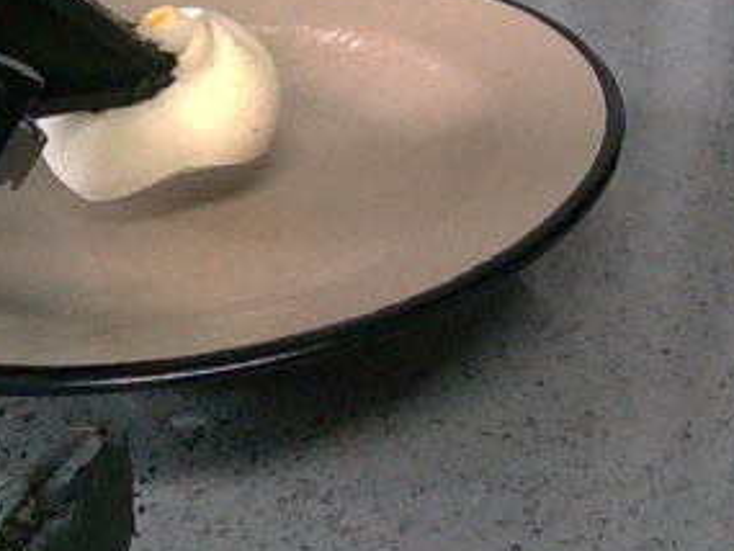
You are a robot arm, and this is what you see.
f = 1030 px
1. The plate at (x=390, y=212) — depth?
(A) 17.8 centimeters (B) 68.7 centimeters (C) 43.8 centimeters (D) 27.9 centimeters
D
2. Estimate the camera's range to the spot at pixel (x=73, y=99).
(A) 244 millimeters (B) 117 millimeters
A
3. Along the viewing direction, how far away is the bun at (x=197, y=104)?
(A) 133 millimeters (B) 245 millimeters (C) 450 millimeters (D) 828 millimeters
B
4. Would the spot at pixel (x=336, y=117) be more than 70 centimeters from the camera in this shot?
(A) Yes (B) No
B
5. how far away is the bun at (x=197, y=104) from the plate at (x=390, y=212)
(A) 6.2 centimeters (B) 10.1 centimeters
A
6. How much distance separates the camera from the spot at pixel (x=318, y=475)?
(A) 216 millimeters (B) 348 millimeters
A
